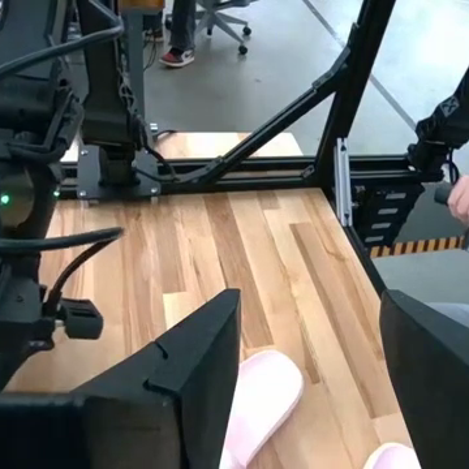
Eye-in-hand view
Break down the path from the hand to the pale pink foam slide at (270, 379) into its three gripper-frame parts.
Left 2 centimeters, down 27 centimeters, forward 31 centimeters.
